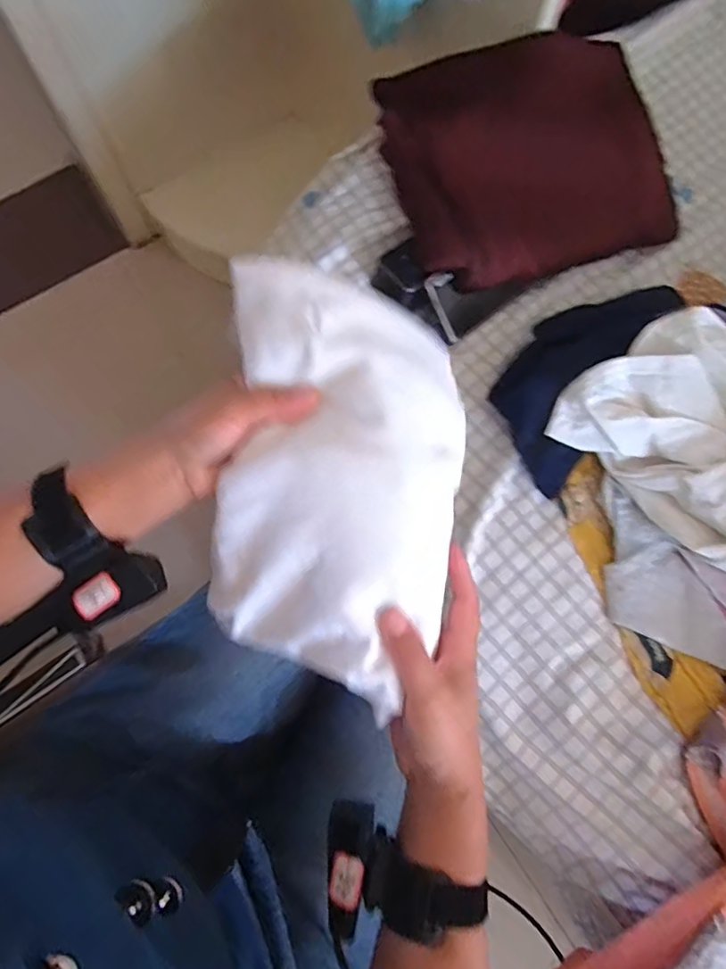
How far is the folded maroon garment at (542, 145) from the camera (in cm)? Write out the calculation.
Endpoints: (395, 193), (651, 119)
Physical span: about 28.9 cm
Apparent span = sqrt((651 - 395)^2 + (193 - 119)^2) = 266 px
Focal length: about 550 px
Distance from the camera = focal length * physical span / apparent span = 550 * 28.9 / 266 = 59.8 cm
